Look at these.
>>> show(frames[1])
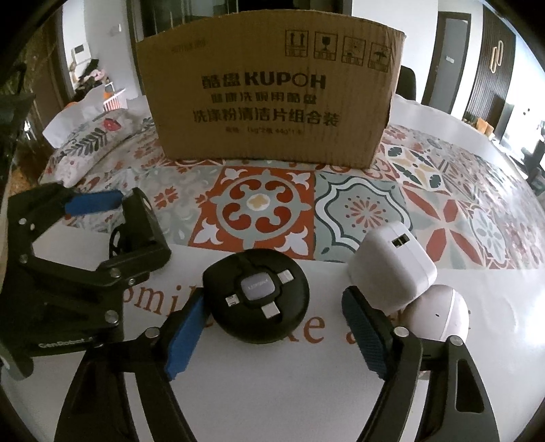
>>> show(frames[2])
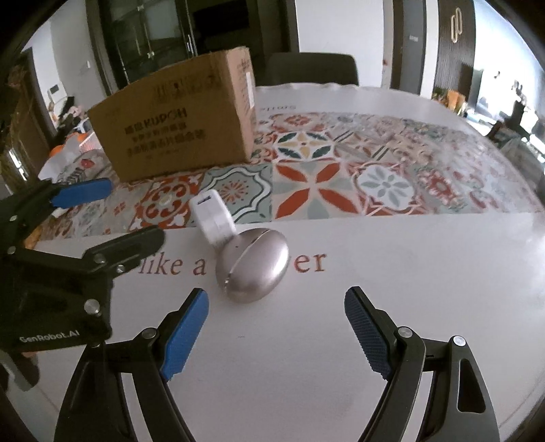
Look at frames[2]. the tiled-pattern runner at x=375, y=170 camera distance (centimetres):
23.8
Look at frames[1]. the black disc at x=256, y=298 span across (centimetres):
5.3
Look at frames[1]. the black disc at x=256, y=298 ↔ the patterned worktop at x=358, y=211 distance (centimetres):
11.6
